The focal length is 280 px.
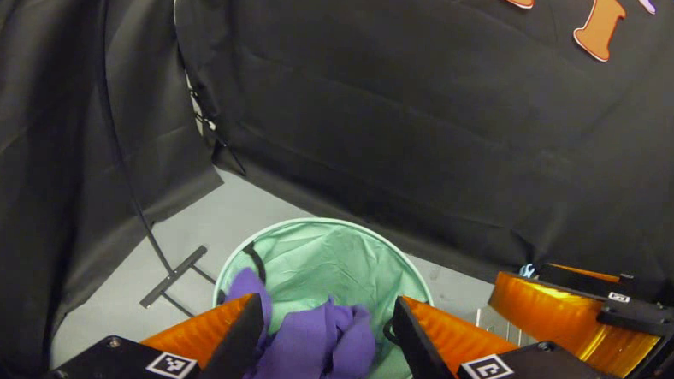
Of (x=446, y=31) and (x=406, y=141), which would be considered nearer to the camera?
(x=446, y=31)

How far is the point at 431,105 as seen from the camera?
63.5cm

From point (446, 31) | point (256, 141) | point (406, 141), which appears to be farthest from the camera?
point (256, 141)

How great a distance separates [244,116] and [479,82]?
2.337 ft

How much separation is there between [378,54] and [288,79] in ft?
0.867

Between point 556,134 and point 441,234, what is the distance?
0.561 meters

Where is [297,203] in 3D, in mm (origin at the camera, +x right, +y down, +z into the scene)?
(-146, 58, 998)

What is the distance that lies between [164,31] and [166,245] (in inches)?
31.46

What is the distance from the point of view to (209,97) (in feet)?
2.588

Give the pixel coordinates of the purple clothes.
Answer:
(309, 352)

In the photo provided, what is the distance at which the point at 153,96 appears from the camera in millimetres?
654

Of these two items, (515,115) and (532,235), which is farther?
(532,235)

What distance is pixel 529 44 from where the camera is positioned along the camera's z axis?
17.32 inches

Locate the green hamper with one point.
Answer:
(334, 263)

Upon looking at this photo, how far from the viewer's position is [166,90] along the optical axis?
0.682 meters

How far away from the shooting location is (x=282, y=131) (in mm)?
827

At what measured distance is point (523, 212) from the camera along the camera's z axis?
0.751 m

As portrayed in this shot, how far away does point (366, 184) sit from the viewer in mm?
874

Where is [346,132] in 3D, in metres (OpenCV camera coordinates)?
(0.028, -0.185, 0.763)
